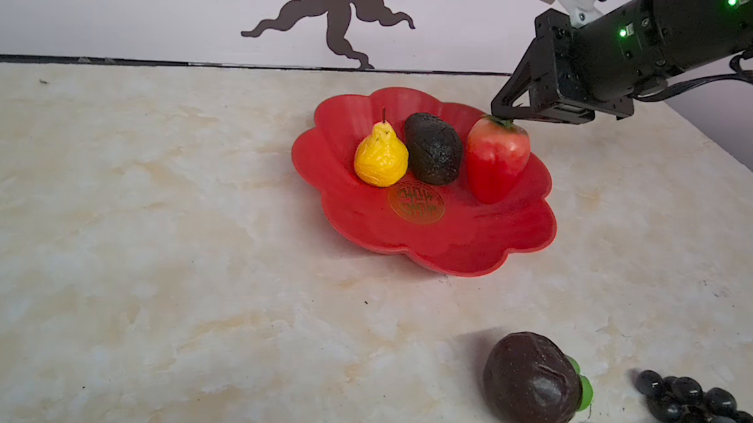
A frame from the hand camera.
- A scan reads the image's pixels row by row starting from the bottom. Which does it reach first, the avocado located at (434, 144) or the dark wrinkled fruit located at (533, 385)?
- the dark wrinkled fruit
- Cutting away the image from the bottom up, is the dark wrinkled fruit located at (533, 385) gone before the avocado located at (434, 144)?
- yes
